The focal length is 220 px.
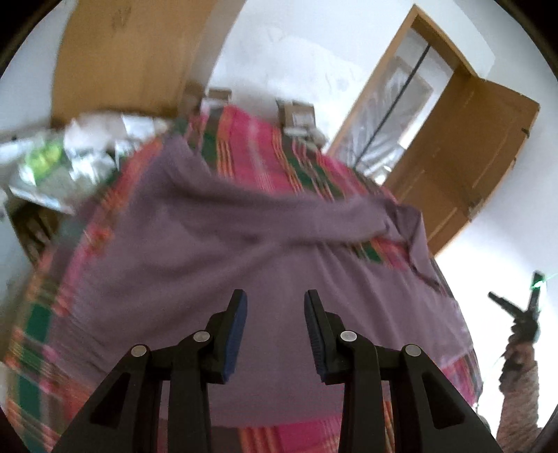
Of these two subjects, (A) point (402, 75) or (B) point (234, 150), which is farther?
(A) point (402, 75)

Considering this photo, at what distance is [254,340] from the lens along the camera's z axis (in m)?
0.17

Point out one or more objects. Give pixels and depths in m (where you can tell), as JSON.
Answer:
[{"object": "purple garment", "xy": [216, 251], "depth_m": 0.201}, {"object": "patterned sleeve", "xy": [519, 390]}, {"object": "open wooden door", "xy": [464, 139]}]

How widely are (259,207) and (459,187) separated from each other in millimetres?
1578

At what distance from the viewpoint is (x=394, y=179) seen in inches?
70.70

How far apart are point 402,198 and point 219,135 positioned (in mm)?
1736

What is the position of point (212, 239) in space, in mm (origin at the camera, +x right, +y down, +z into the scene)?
(-65, 0, 209)

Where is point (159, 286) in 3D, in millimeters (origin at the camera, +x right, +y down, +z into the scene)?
(-97, 38, 154)

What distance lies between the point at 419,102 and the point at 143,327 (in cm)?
230.9

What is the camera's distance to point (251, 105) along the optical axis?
120.4 centimetres

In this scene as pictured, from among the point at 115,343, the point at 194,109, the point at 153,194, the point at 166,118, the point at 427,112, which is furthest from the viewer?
the point at 427,112

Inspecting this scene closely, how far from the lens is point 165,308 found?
0.15 metres

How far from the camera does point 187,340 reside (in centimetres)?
7.3

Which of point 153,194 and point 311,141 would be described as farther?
point 311,141

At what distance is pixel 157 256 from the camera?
0.17m

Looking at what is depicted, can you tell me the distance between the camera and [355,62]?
981 millimetres

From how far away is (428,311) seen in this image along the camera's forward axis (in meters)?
0.30

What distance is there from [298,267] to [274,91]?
4.381ft
